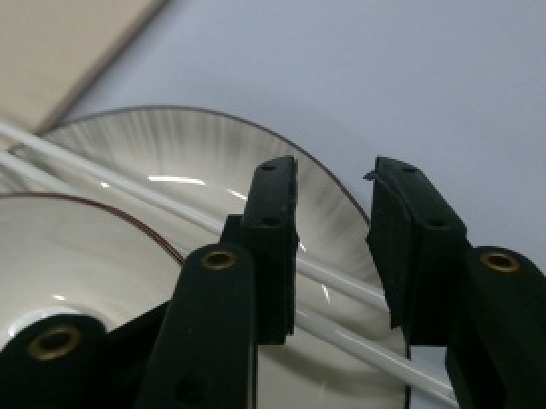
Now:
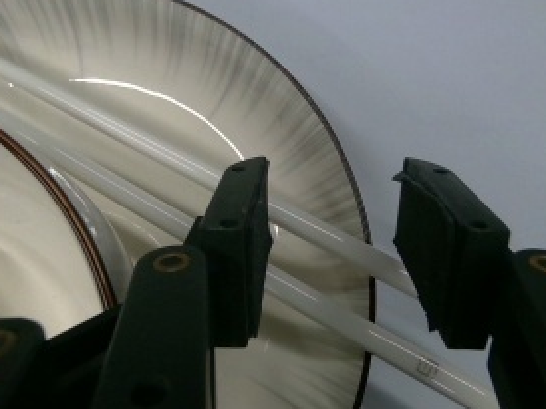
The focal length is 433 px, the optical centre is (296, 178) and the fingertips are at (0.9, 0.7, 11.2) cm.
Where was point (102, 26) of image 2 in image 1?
[177, 140]
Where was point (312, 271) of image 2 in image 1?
[357, 323]
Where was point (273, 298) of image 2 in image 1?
[327, 344]
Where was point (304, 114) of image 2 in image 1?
[339, 198]
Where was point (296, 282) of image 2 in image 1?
[345, 330]
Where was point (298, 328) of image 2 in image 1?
[350, 374]
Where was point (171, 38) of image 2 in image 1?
[230, 146]
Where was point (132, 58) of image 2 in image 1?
[199, 161]
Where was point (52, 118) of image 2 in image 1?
[134, 206]
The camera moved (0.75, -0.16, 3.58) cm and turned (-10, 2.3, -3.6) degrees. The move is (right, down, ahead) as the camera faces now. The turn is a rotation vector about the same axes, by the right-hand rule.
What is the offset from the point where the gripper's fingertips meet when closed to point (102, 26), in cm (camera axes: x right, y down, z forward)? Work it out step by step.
In image 1: (177, 140)
Lens distortion: small
With the camera's turn undone = (177, 140) rotated by (10, -2.3, 3.6) degrees = (159, 53)
Parallax in x = 159 - 102 = 57 px
Pixels from centre = 159 - 296 = -137 px
Depth = (focal length × move right - pixels from centre × move ahead) / parallax = (433 × 0.75 - (-137) × 3.58) / 57 = (324.75 - (-490.46)) / 57 = 815.21 / 57 = 14.3 cm
Right of the camera = (x - centre x) × depth / focal length = (102 - 296) × 14.3 / 433 = -6.4 cm
Down from the camera = (y - centre y) × depth / focal length = (26 - 178) × 14.3 / 433 = -5.0 cm
From the fingertips = (right, down, depth) - fingertips = (-6.4, -5.0, 14.3) - (0.9, 0.7, 11.2) = (-7.3, -5.7, 3.1) cm
Between the fingers? no
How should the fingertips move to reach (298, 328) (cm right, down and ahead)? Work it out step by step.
In image 1: (350, 374)
Lens distortion: small
With the camera's turn undone = (350, 374) rotated by (10, -2.3, 3.6) degrees = (320, 291)
Parallax in y = 291 - 328 = -37 px
Pixels from centre = 291 - 178 = 113 px
Depth = (focal length × move down - pixels from centre × move ahead) / parallax = (433 × (-0.16) - 113 × 3.58) / (-37) = (-69.28 - 404.54) / (-37) = -473.82 / (-37) = 12.8 cm
Right of the camera = (x - centre x) × depth / focal length = (298 - 296) × 12.8 / 433 = 0.1 cm
Down from the camera = (y - centre y) × depth / focal length = (328 - 178) × 12.8 / 433 = 4.4 cm
From the fingertips = (right, down, depth) - fingertips = (0.1, 4.4, 12.8) - (0.9, 0.7, 11.2) = (-0.8, 3.7, 1.6) cm
Between the fingers? no
